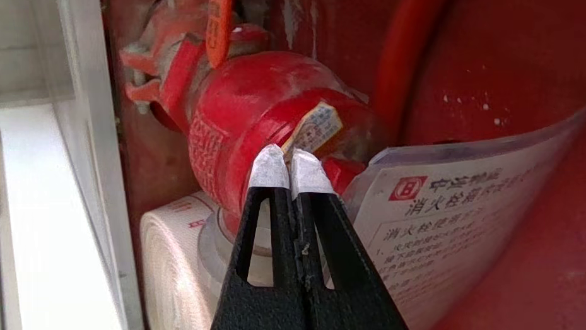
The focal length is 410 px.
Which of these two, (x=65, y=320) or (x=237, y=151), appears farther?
(x=65, y=320)

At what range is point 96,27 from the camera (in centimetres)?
29.8

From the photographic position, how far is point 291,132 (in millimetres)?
174

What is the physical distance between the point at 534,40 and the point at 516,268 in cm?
11.0

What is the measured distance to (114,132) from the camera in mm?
351

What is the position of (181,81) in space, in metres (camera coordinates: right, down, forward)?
(-0.072, -0.054, 0.262)

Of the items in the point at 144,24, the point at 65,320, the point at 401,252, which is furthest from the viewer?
the point at 65,320

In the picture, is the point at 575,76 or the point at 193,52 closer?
the point at 575,76

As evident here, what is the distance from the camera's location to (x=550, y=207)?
0.195m

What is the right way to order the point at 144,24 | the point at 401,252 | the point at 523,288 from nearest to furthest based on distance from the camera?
the point at 401,252, the point at 523,288, the point at 144,24

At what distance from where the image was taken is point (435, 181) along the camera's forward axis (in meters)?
0.140

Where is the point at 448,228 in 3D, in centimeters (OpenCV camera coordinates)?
(6.0, 2.5, 16.6)

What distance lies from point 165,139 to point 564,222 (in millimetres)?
315

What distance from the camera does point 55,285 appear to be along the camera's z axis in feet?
2.229

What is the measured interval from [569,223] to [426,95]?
0.295 feet

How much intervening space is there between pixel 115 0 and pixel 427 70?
8.86 inches

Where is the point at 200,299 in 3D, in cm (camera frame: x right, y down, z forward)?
(-7.6, 11.1, 33.1)

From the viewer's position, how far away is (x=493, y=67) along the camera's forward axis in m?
0.199

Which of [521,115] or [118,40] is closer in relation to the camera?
[521,115]

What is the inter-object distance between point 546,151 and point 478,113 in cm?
4.7

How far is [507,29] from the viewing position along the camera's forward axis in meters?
0.191

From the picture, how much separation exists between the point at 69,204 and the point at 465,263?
0.858m

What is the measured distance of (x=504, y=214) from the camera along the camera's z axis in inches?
7.33
